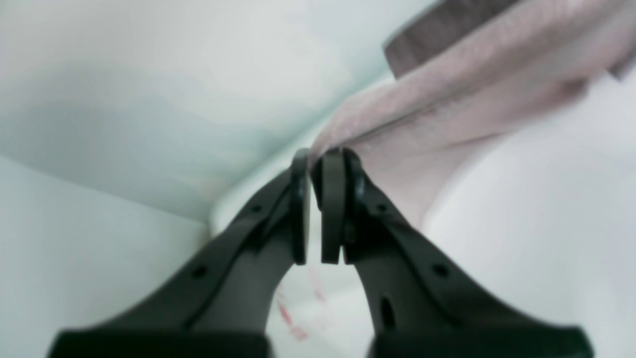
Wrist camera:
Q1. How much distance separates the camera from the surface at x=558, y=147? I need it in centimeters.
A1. 35 centimeters.

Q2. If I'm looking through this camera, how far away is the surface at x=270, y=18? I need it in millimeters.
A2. 444 millimeters.

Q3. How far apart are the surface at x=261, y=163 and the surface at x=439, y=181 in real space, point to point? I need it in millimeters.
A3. 428 millimeters.

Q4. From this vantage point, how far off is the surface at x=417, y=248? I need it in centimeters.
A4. 7 centimeters.

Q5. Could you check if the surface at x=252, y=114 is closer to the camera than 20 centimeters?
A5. No.

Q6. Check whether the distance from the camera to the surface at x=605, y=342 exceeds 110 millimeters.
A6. Yes.

